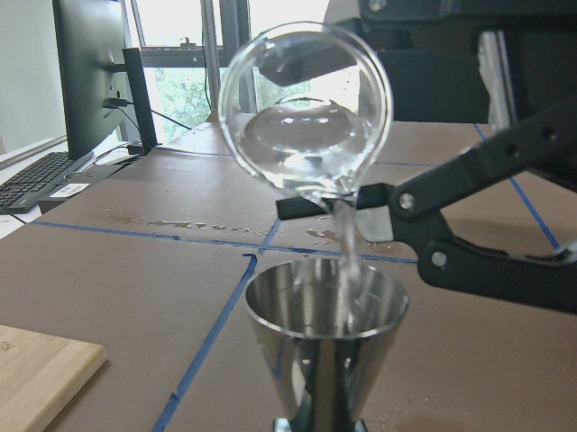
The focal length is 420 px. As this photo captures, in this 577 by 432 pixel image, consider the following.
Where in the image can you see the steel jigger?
(325, 352)

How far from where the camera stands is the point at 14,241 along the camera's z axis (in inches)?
24.60

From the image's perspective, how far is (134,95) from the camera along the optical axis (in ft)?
3.480

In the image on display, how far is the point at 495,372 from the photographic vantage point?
37.9 centimetres

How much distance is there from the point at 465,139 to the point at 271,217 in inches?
25.51

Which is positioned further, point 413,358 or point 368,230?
point 413,358

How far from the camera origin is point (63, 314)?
46.7cm

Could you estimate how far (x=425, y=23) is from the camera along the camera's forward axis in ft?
0.563

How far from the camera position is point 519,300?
0.516 feet

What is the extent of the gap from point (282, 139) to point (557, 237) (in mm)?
560

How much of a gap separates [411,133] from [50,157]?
1074mm

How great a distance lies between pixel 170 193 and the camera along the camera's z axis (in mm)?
785

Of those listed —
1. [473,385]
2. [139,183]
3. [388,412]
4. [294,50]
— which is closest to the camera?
[294,50]

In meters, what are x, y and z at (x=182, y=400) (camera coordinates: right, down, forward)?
(-0.091, 0.156, 0.360)

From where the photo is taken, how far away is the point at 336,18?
0.203 m

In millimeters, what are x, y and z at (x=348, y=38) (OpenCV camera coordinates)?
(26, -80, 185)

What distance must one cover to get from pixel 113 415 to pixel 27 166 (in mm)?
1138

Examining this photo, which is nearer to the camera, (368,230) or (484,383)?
(368,230)
